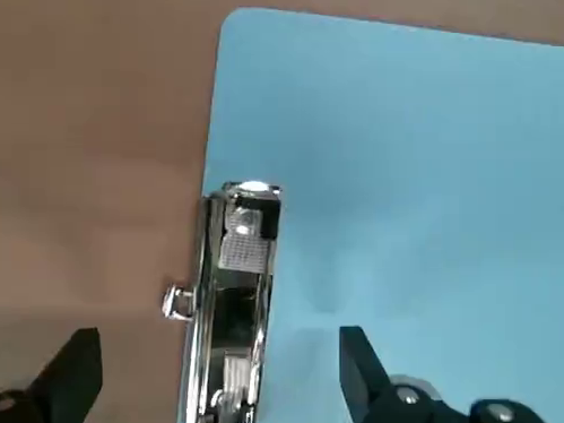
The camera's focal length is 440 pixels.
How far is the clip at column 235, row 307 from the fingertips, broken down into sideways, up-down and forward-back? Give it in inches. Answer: right: 0.2 in, up: 0.4 in, forward: 0.0 in
